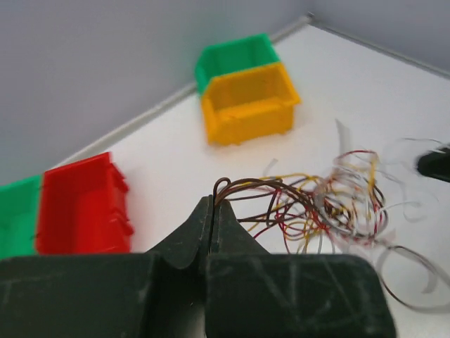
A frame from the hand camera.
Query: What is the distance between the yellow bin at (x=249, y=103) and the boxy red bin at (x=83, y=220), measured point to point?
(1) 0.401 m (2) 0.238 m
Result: 1
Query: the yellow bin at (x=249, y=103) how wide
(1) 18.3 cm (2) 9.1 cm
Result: 1
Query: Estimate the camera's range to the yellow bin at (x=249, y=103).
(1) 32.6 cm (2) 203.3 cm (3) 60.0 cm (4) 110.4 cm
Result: 3
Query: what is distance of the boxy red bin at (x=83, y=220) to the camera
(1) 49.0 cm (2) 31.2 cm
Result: 1
